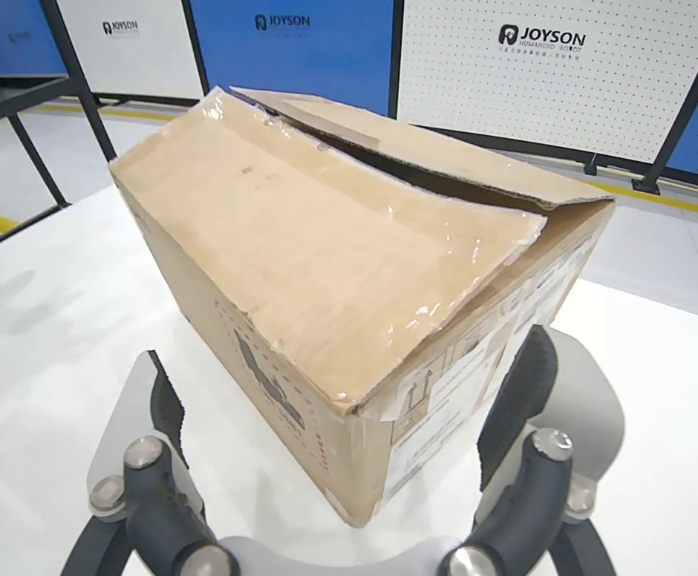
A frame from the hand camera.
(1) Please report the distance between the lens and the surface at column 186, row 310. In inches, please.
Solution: about 13.7 inches
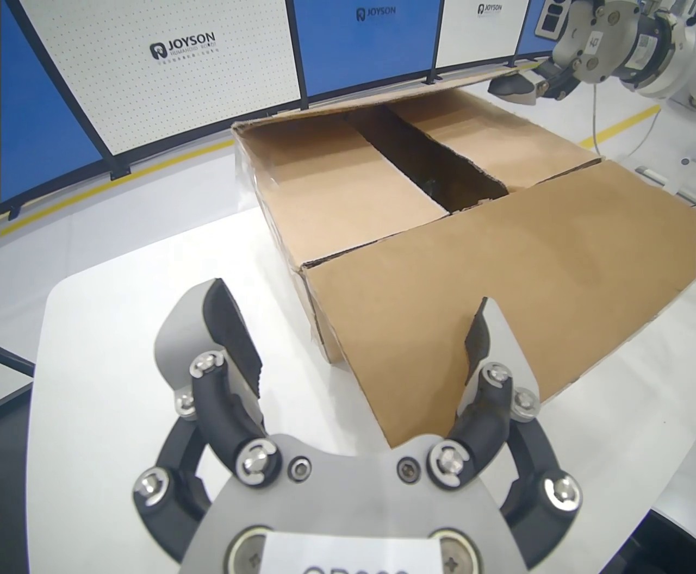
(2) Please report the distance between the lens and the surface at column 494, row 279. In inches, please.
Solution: about 5.7 inches
